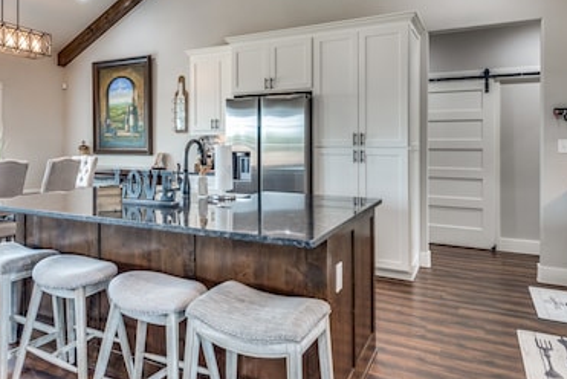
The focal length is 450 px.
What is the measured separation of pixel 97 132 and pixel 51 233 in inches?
170

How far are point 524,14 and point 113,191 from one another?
3963mm

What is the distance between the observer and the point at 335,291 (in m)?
2.16

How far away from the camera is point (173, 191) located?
2.52 m

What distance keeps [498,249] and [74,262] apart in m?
5.02

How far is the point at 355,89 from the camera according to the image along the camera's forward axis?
171 inches

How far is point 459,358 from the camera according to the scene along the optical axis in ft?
9.48

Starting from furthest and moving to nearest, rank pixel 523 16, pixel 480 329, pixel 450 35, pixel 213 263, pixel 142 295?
1. pixel 450 35
2. pixel 523 16
3. pixel 480 329
4. pixel 213 263
5. pixel 142 295

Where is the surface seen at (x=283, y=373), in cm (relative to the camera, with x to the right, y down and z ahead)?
(-2, 82, 209)

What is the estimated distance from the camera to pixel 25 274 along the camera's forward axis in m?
2.23

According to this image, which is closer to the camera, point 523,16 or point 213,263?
point 213,263

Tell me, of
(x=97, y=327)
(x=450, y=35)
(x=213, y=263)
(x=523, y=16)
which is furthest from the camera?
(x=450, y=35)

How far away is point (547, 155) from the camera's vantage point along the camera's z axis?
4.37 m

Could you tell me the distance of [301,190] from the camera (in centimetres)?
449

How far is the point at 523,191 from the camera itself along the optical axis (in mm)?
5612

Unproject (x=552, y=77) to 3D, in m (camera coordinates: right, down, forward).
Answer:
(2.34, -1.02, 4.29)

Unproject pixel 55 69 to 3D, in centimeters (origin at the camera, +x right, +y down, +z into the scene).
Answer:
(-365, -192, 657)

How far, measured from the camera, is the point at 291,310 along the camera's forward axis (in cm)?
171

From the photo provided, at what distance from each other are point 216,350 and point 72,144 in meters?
5.68

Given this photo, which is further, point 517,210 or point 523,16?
point 517,210

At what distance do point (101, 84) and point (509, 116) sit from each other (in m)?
5.47

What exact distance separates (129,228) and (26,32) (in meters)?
2.94

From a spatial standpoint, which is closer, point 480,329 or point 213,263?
point 213,263
